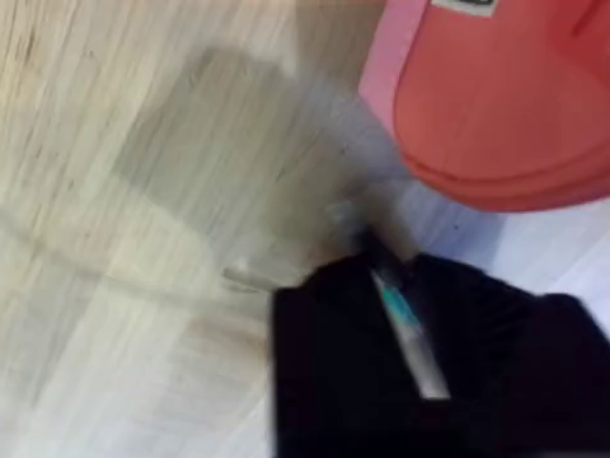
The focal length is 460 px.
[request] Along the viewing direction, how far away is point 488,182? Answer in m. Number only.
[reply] 0.123
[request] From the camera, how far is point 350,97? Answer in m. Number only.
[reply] 0.172
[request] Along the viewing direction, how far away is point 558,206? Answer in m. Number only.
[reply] 0.111
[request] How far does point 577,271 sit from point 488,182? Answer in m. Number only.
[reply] 0.128
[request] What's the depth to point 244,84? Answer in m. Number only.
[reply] 0.167
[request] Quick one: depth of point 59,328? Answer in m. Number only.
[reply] 0.209
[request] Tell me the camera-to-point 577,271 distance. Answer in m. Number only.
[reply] 0.220
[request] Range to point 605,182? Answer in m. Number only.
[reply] 0.099
